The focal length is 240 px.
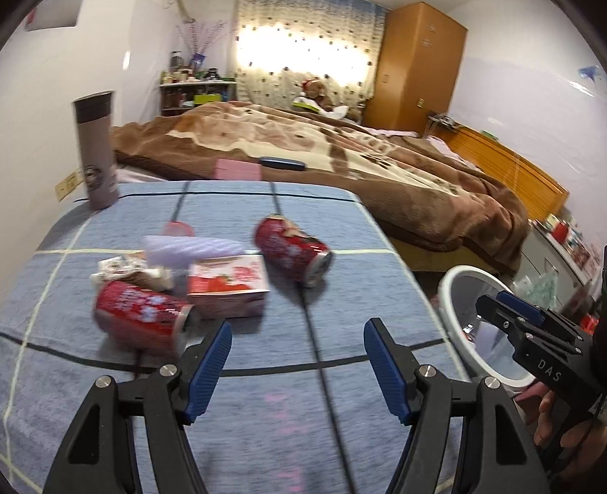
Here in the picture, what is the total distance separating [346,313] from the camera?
0.811 feet

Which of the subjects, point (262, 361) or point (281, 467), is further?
point (262, 361)

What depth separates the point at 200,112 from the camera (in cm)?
108.3

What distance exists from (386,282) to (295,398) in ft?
0.613

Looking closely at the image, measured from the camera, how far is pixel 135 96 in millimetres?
1260

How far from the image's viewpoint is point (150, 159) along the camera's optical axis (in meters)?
0.504

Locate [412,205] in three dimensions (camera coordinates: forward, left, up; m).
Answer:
(0.680, -0.333, 0.130)

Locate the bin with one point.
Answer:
[449,279]

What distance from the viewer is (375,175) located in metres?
0.829

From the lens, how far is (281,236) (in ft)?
0.847

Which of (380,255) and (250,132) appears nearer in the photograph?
(380,255)

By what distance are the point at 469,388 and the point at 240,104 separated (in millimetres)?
1837

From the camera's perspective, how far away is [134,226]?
0.289 metres

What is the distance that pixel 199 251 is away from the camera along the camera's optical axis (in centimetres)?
22.2

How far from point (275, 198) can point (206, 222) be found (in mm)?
136

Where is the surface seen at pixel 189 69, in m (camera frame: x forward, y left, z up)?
(1.721, 1.107, 1.783)

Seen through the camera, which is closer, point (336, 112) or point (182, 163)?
point (182, 163)

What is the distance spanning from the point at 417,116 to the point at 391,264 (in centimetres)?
209.4
